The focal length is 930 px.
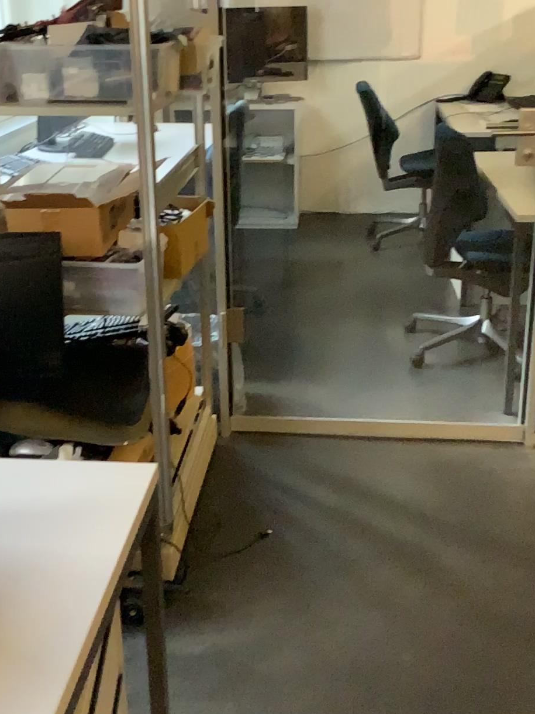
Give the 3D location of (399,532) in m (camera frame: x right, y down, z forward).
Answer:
(0.37, 0.49, 2.69)

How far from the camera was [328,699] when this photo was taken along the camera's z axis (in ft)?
6.82

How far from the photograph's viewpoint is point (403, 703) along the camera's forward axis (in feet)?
6.78

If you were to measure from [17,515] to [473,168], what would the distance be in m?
2.39

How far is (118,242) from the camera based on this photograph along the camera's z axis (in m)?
2.40

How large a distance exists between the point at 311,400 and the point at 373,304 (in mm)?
1115

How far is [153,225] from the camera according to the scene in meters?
2.44

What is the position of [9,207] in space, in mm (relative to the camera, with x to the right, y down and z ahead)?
(-638, -367, 2263)

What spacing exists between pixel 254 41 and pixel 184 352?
100cm

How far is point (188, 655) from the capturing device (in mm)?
2214

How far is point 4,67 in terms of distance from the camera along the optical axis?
222 centimetres

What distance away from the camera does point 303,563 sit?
2.56m

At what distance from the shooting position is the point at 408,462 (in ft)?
10.1

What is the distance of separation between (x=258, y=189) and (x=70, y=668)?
2063mm

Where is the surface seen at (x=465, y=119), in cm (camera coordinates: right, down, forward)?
(71, -85, 330)

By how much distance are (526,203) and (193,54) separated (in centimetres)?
125

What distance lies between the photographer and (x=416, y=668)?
7.12 feet

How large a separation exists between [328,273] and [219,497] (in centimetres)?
227
